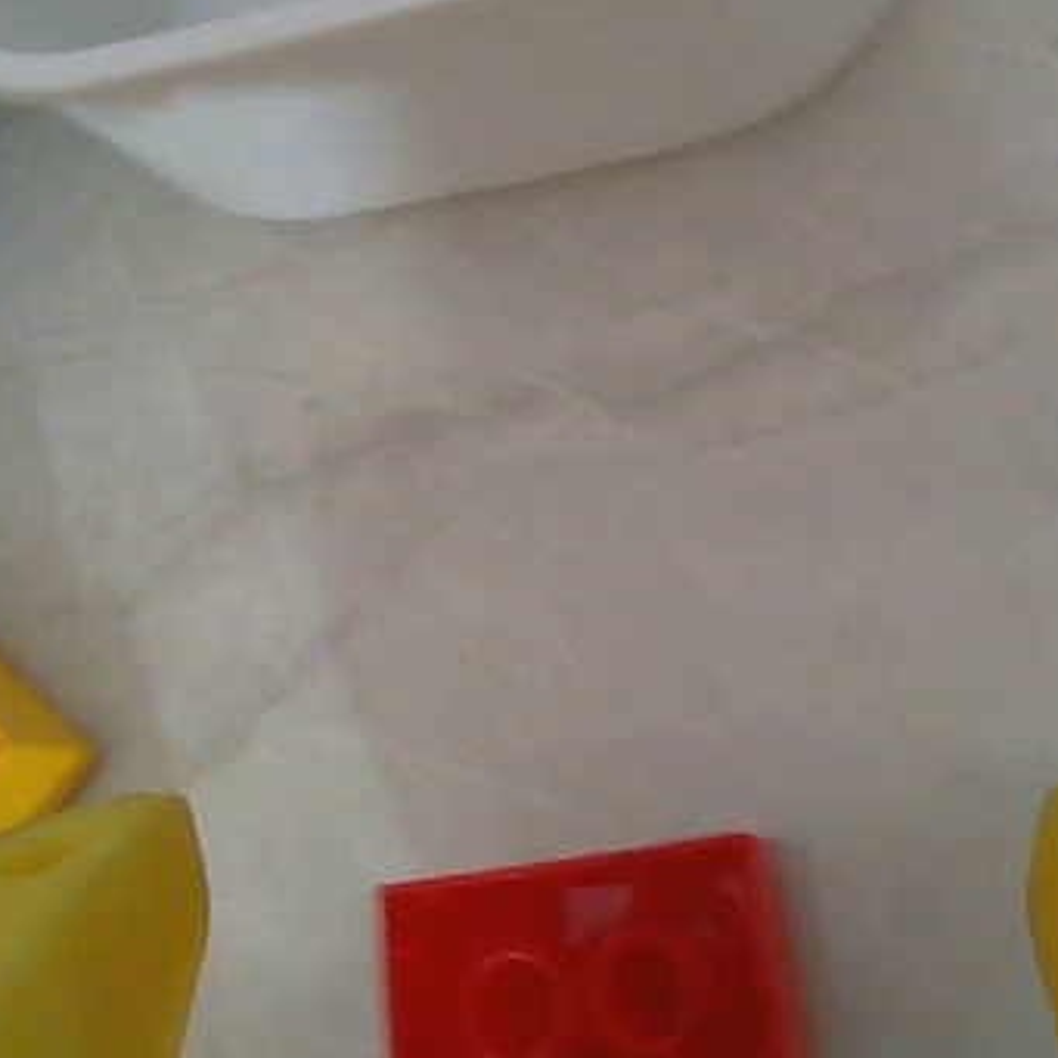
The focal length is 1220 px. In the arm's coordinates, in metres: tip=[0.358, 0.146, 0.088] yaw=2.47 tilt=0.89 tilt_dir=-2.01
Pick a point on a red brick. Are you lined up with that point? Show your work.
Red brick: at (591, 988)
Spot straight below the gripper: (738, 874)
Offset right in the picture ≈ -0.018 m
Offset up in the picture ≈ -0.012 m
Picture right, in the arm's axes = (cos(yaw), sin(yaw)) = (cos(2.47), sin(2.47)) = (-0.783, 0.622)
Picture up, in the arm's axes = (-sin(yaw), cos(yaw)) = (-0.622, -0.783)
Move = offset right × picture right + offset up × picture up = -0.018 × (-0.783, 0.622) + (-0.012) × (-0.622, -0.783) = (0.022, -0.002) m
New position = tip + move = (0.358, 0.146) + (0.022, -0.002) = (0.380, 0.144) m
Distance to move = √(0.022² + (-0.002)²) = 0.022 m
Lined up (within 0.02 m)? 0.022 ≥ 0.02, so no
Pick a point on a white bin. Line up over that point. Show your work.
White bin: at (550, 113)
Spot straight below the gripper: (738, 874)
Offset right in the picture ≈ -0.021 m
Offset up in the picture ≈ 0.103 m
Picture right, in the arm's axes = (cos(yaw), sin(yaw)) = (cos(2.47), sin(2.47)) = (-0.783, 0.622)
Picture up, in the arm's axes = (-sin(yaw), cos(yaw)) = (-0.622, -0.783)
Move = offset right × picture right + offset up × picture up = -0.021 × (-0.783, 0.622) + 0.103 × (-0.622, -0.783) = (-0.048, -0.094) m
New position = tip + move = (0.358, 0.146) + (-0.048, -0.094) = (0.310, 0.052) m
Distance to move = √((-0.048)² + (-0.094)²) = 0.106 m
Lined up to begin with (within 0.02 m)? 0.106 ≥ 0.02, so no
